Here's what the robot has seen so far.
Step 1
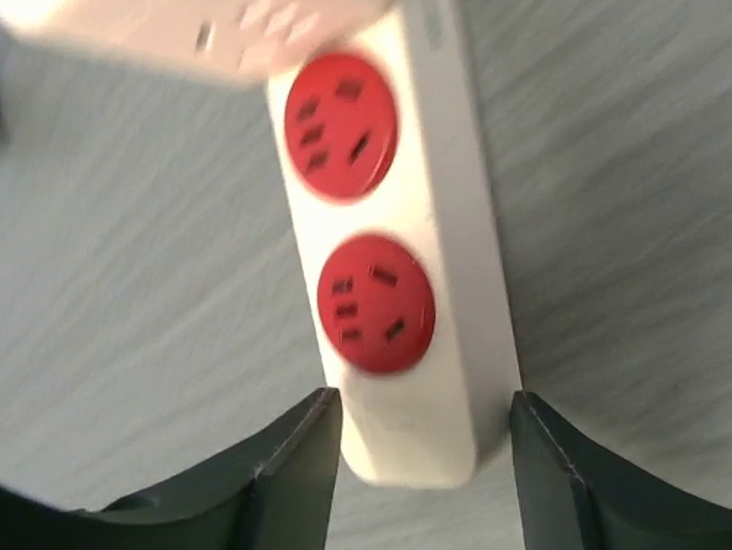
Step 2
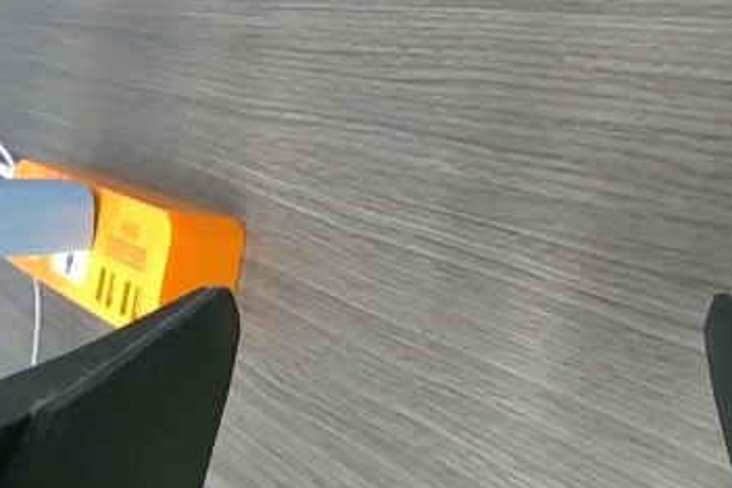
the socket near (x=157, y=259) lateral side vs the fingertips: Left.
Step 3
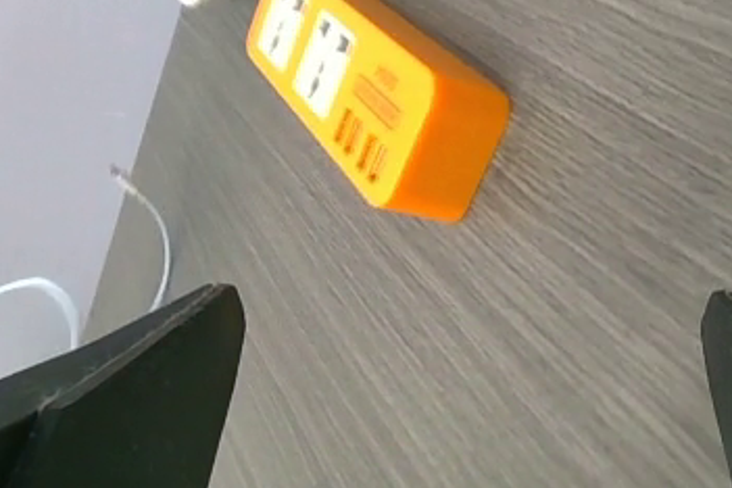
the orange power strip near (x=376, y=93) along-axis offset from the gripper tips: 12.3 cm.
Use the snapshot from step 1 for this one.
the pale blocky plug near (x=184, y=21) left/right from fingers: Left by 4.6 cm.
